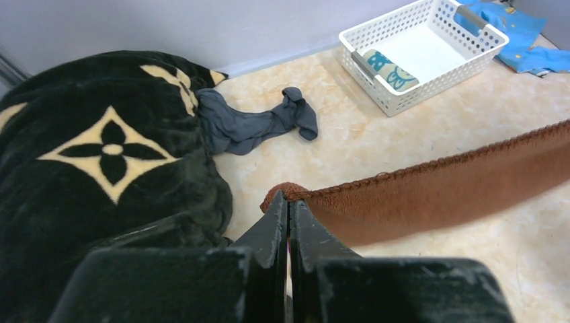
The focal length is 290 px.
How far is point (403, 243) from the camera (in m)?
0.486
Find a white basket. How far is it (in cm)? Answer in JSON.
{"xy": [416, 33], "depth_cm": 72.9}
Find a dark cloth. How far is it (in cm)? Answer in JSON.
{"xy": [236, 130], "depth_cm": 56.9}
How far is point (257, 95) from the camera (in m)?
0.668
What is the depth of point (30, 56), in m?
0.545
